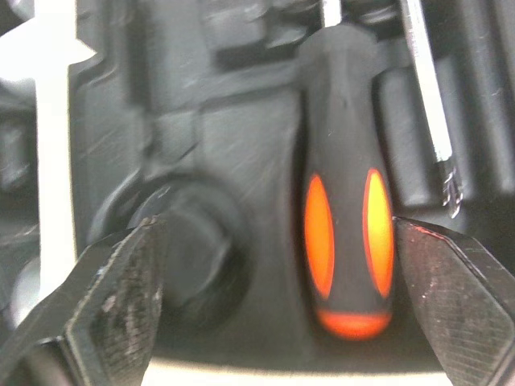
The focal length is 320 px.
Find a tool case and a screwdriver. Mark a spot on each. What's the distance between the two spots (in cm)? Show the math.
Tool case: pixel (188, 118), depth ≈ 11.9 cm
Screwdriver: pixel (348, 212), depth ≈ 8.9 cm
Offset in the image plane ≈ 6.1 cm
Depth offset = 11.9 - 8.9 = 3.0 cm
Total distance = √(offset in the image plane² + depth offset²) = √(6.1² + 3.0²) = 6.8 cm
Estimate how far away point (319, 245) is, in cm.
9.1
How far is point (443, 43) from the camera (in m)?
0.099
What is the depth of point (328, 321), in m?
0.088
